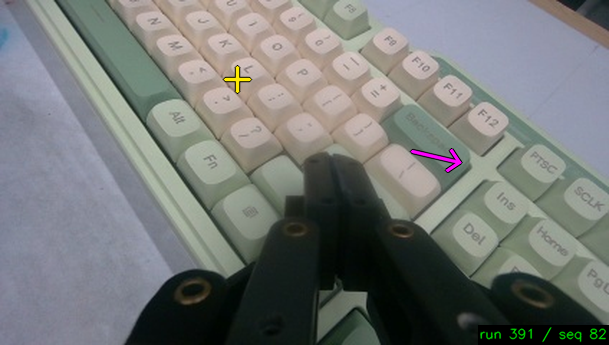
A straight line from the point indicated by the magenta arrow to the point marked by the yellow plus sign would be 3.7 inches long.
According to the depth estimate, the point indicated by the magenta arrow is 4.7 inches from the camera.
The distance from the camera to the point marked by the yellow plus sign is 5.1 inches.
